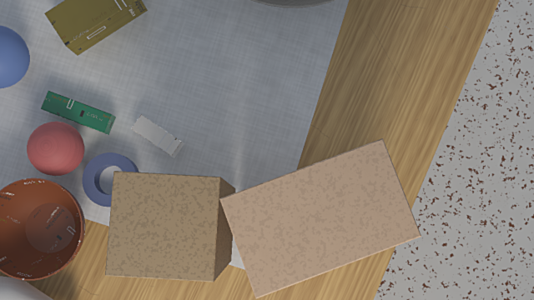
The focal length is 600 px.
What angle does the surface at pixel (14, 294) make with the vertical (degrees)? 42
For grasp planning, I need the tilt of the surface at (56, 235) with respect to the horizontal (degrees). 0
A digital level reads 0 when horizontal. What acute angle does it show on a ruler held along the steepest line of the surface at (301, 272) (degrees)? 0
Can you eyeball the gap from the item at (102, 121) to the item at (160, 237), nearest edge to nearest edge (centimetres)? 8
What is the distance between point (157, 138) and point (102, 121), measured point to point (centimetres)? 6
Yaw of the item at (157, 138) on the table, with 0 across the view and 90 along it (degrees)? 34
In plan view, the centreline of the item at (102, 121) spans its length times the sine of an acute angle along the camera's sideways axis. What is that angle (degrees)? 67
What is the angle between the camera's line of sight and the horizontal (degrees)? 84
